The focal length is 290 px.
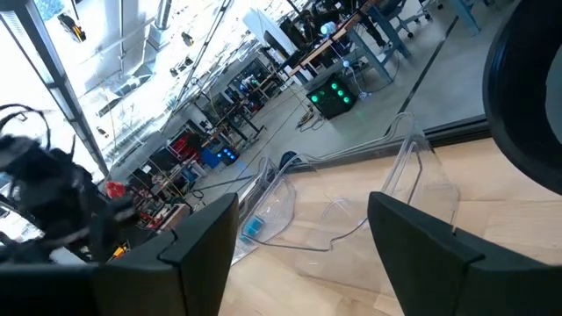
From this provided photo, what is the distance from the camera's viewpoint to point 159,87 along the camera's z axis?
4.75m

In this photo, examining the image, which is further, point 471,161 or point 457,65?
point 457,65

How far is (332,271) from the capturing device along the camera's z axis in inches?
14.65

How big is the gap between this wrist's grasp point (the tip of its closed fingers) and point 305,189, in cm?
53.7

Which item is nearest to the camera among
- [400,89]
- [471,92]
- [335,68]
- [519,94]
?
[519,94]

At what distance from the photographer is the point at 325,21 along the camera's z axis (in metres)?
3.35

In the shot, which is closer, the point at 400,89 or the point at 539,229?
the point at 539,229

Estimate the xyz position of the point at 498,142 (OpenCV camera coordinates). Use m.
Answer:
(0.101, -0.006, 0.130)

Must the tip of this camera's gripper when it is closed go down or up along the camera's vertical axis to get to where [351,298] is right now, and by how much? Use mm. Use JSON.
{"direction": "down", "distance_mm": 140}

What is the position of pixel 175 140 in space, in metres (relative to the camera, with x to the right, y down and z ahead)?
(-1.817, -0.264, 4.940)

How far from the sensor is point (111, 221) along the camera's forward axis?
41.2cm

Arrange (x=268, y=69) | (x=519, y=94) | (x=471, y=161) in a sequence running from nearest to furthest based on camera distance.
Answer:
(x=519, y=94) → (x=471, y=161) → (x=268, y=69)

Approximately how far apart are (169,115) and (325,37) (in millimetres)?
2982

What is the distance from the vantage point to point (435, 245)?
0.219 ft

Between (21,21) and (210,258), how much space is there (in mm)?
2459

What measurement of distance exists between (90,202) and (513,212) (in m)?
0.51

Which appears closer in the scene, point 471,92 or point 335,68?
point 471,92

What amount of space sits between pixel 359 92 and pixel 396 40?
75.6 centimetres

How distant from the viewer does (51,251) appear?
1.249 ft

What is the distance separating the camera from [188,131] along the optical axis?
5.01m

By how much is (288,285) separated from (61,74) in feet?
9.66

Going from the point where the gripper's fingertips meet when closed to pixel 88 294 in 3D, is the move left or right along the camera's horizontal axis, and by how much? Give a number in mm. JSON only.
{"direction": "left", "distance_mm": 35}

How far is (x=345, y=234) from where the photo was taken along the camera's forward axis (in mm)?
412

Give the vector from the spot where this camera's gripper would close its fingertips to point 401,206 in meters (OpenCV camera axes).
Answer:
(0.028, -0.003, -0.020)

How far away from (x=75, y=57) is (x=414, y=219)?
4440mm

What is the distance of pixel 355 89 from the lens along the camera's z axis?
11.692 ft

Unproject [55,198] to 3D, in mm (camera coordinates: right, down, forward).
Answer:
(-300, 57, 378)
